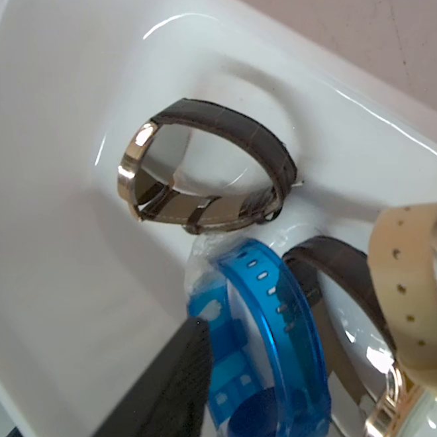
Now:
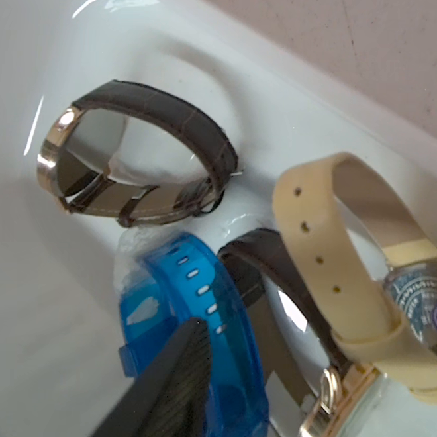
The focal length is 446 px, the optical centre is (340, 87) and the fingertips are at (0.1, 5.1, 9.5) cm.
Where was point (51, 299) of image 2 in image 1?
[122, 300]
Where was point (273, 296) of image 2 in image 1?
[330, 299]
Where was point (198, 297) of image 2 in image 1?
[269, 298]
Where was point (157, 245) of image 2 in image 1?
[226, 250]
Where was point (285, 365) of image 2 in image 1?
[341, 365]
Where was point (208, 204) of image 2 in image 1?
[270, 212]
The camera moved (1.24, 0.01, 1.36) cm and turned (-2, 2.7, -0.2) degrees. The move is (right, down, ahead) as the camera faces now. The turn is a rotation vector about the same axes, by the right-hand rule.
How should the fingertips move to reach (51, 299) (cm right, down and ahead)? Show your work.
In image 1: (122, 300)
Lens distortion: small
Without the rotation = (122, 300) rotated by (2, -2.7, 0.2) degrees = (98, 285)
Parallax in x = 98 - 51 = 47 px
Pixels from centre = 98 - 340 = -242 px
Depth = (focal length * move right - pixels from centre * move ahead) / parallax = (446 * 1.24 - (-242) * 1.36) / 47 = (553.04 - (-329.12)) / 47 = 882.16 / 47 = 18.8 cm
Right of the camera ~ -12.2 cm
Down from the camera ~ 8.4 cm
Offset = (right, down, depth) - fingertips = (-12.2, 8.4, 18.8) - (0.1, 5.1, 9.5) = (-12.3, 3.3, 9.3) cm
Would closing now pinch that exact spot? no
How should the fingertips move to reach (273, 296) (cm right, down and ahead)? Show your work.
In image 1: (330, 299)
Lens distortion: small
Without the rotation = (330, 299) rotated by (2, -2.7, 0.2) degrees = (309, 281)
Parallax in x = 309 - 273 = 36 px
Pixels from centre = 309 - 340 = -31 px
Depth = (focal length * move right - pixels from centre * move ahead) / parallax = (446 * 1.24 - (-31) * 1.36) / 36 = (553.04 - (-42.16)) / 36 = 595.2 / 36 = 16.5 cm
Right of the camera ~ -2.5 cm
Down from the camera ~ 7.2 cm
Offset = (right, down, depth) - fingertips = (-2.5, 7.2, 16.5) - (0.1, 5.1, 9.5) = (-2.6, 2.1, 7.0) cm
Would closing now pinch that exact spot? no
